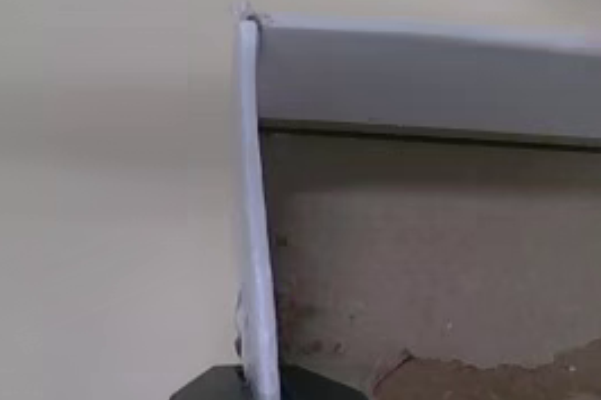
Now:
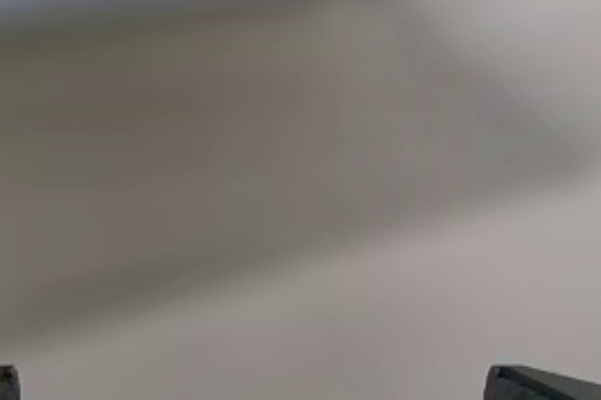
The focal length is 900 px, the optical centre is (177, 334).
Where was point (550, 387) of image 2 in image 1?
on the gripper
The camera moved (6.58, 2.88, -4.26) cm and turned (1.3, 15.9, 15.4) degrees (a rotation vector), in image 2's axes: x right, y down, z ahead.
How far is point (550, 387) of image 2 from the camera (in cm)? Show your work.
In image 1: it moves with the camera, so can't triangulate
Depth by eye: about 8.9 cm
